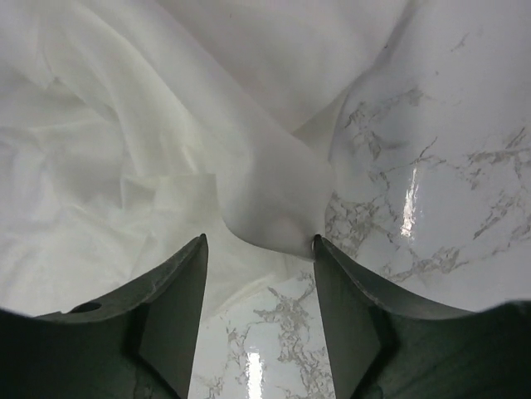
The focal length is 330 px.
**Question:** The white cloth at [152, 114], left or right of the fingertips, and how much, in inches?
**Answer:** left 2.1 inches

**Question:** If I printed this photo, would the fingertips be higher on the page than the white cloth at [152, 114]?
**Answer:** no

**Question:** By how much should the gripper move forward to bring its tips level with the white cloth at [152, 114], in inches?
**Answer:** 2.2 inches

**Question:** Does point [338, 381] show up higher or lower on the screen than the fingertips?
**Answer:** lower

